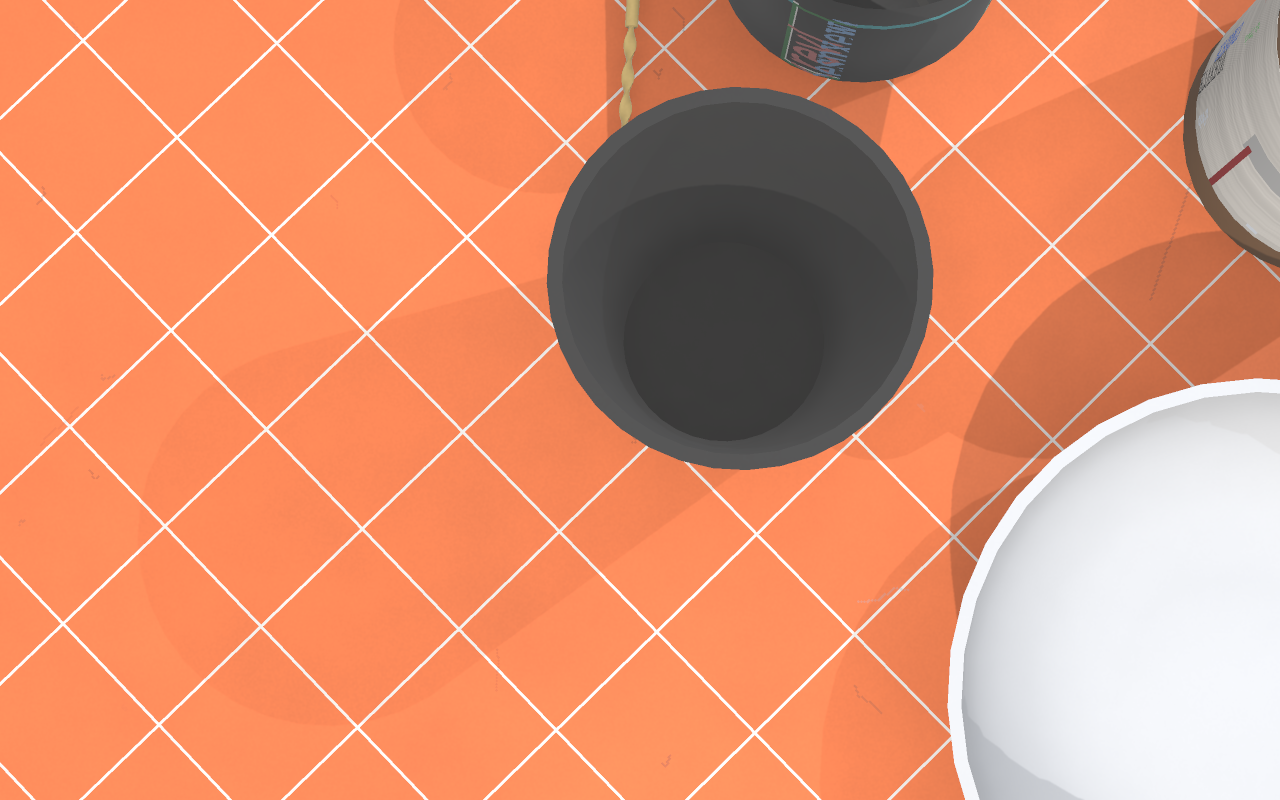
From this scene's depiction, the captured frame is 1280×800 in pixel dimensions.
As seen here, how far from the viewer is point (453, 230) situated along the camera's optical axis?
0.640 metres

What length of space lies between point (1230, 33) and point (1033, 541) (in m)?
0.122

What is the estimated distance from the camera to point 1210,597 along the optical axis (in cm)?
62.8

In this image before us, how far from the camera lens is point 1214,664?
2.055ft

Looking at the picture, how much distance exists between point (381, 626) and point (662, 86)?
0.468ft

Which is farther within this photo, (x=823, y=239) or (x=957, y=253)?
(x=957, y=253)

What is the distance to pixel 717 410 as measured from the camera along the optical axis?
632 mm

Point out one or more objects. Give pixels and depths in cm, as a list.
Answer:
- cup [740, 278]: 63.5 cm

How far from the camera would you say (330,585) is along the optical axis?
2.074ft

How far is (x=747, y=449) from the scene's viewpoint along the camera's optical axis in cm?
55.7

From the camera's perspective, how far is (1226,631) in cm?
62.7

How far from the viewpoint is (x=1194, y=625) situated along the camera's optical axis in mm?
627

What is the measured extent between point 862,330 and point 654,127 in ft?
0.255

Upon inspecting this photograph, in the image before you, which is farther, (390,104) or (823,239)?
(390,104)

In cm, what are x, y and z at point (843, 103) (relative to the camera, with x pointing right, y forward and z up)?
(4.8, 64.3, 7.0)

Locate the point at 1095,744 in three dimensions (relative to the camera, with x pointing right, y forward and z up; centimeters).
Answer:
(10.4, 62.5, -7.9)

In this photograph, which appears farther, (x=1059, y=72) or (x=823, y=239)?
(x=1059, y=72)

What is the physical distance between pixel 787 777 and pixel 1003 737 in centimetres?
5.1
